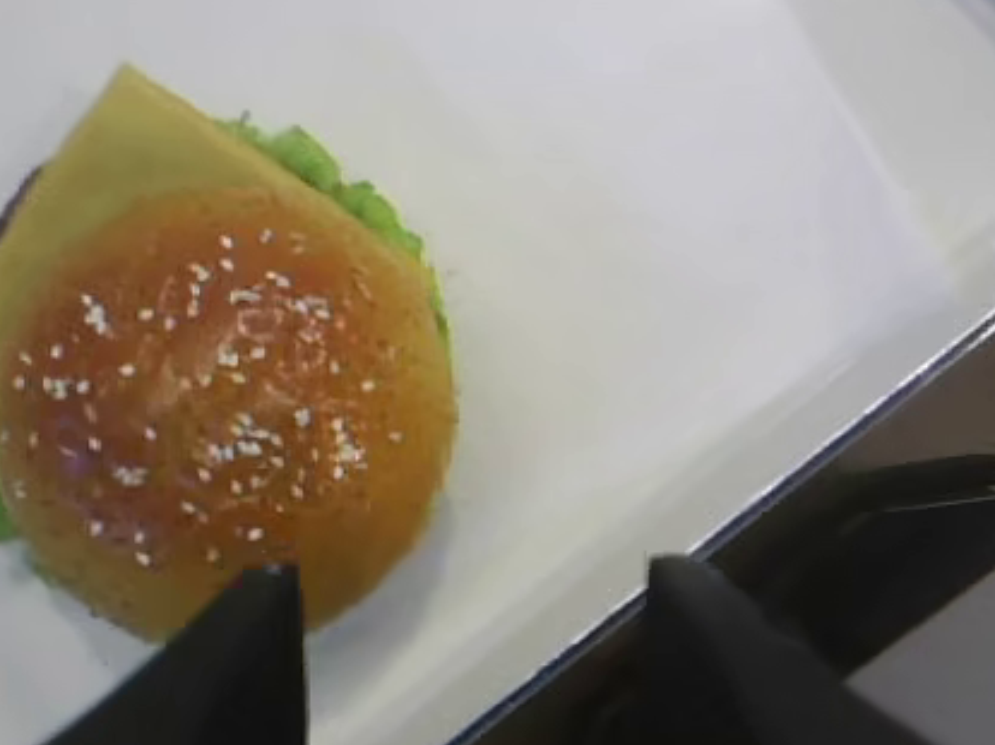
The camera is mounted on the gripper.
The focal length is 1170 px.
Input: side-to-side offset of the golden sesame bun @ x=219, y=412 from fingertips
Give it in cm.
Output: 4.3 cm to the left
Input: side-to-side offset of the square yellow cheese @ x=49, y=212 from fingertips
Give it in cm.
Output: 8.4 cm to the left
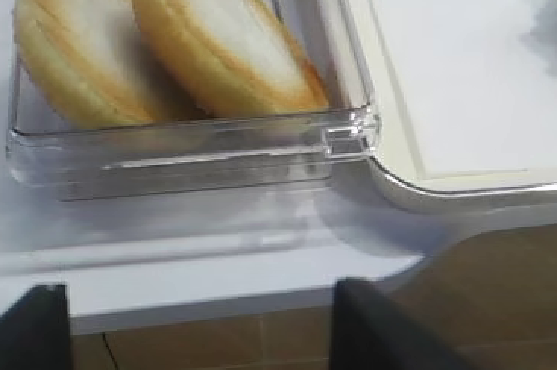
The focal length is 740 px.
Input: side-to-side offset of the bun box @ x=175, y=144 from fingertips
Give it in cm.
Output: 0.5 cm to the left
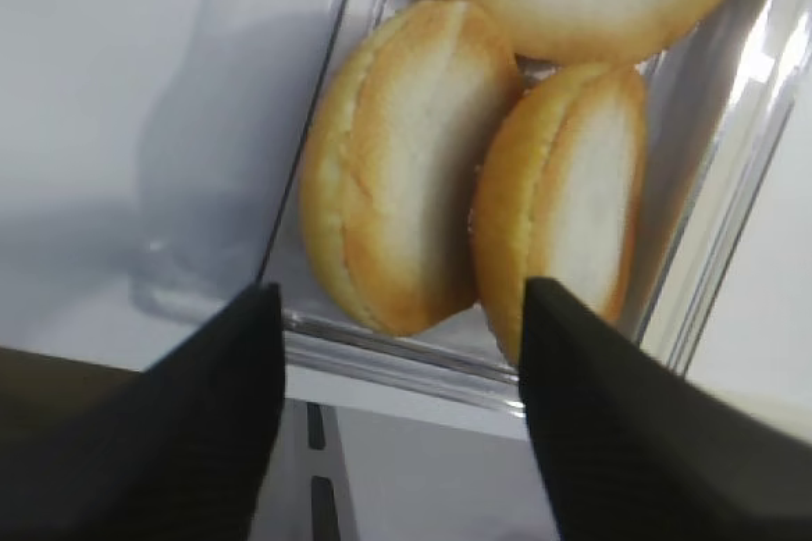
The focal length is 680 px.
Input: side-to-side offset of the pale bun halves @ x=409, y=181 from fingertips
Give it in cm.
Output: 0.3 cm to the right
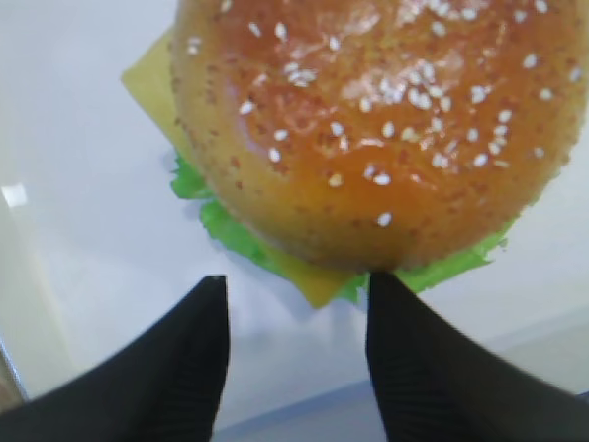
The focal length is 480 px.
Input: side-to-side offset of the hamburger @ x=384, y=130 from fingertips
Give it in cm.
Output: 1.6 cm to the right
